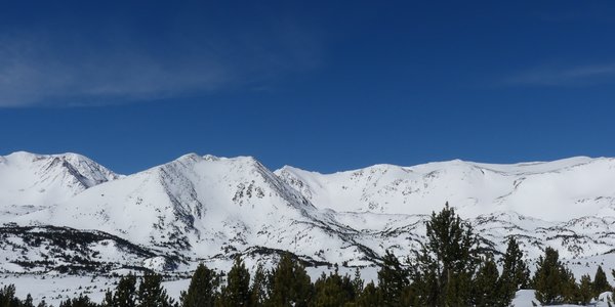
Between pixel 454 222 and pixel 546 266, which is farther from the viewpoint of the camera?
pixel 546 266

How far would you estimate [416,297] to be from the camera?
93.5ft

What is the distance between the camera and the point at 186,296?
53.8 m

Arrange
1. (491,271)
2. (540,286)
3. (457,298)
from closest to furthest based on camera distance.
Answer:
(457,298), (491,271), (540,286)

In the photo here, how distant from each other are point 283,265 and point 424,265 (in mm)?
9121

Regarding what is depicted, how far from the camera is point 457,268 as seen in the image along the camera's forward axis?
31.3 m

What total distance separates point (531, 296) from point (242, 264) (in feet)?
137

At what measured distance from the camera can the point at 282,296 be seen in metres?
33.2

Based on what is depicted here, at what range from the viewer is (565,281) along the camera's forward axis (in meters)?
53.9

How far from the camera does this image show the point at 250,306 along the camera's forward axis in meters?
31.0

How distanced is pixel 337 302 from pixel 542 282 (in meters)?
31.9

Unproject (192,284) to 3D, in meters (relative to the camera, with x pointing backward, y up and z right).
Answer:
(-54.59, -14.05, -12.30)

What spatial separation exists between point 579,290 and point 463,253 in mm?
22783

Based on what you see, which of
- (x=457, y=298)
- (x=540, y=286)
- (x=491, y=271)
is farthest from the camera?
(x=540, y=286)

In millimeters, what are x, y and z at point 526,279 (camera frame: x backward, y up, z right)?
(-76062, -18817, 32529)

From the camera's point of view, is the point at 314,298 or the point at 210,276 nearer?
the point at 314,298

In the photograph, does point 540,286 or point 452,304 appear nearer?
point 452,304

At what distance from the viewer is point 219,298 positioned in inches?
1225

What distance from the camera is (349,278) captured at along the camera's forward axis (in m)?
46.7

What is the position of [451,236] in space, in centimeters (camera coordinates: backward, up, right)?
(-3142, -513, 884)

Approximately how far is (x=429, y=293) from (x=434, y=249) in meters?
2.72

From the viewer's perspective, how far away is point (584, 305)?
153 feet

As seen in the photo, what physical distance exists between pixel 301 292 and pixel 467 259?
10.6 m
